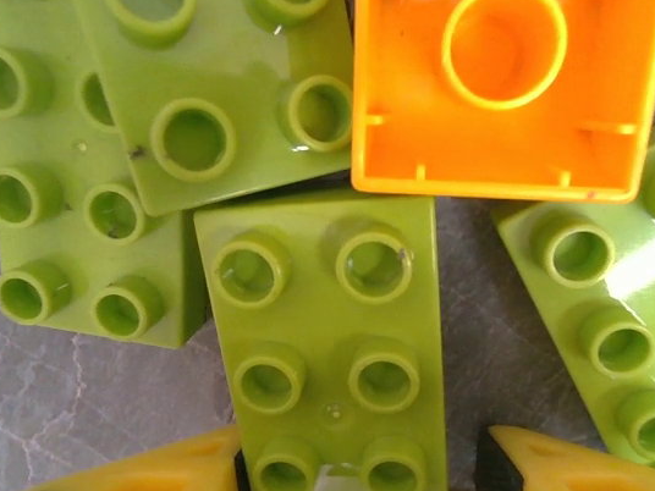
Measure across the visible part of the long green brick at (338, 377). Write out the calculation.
True size ≈ 2.9 cm
Endpoints: (229, 384), (441, 372)
Apparent size = √((441 − 229)² + (384 − 372)²) = 212 px
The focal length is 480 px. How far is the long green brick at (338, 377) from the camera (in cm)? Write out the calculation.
Distance = focal length × true size / apparent size = 480 × 2.9 / 212 = 6.6 cm
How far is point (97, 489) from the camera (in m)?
0.064
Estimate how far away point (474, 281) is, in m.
0.082
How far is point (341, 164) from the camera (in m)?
0.061
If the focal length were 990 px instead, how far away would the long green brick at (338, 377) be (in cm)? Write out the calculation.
Distance = focal length × true size / apparent size = 990 × 2.9 / 212 = 13.5 cm
